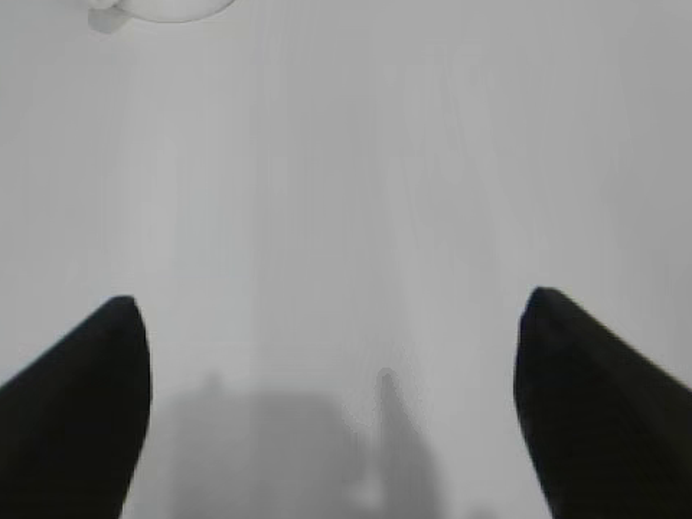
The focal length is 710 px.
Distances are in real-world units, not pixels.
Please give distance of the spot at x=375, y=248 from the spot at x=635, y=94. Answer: Somewhere around 16.8 cm.
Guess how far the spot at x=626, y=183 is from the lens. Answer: That's 33.7 cm.
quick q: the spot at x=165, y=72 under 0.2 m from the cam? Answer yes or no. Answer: no
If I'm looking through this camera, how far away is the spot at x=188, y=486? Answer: Somewhere near 26.5 cm.
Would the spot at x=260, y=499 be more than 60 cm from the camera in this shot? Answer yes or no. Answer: no
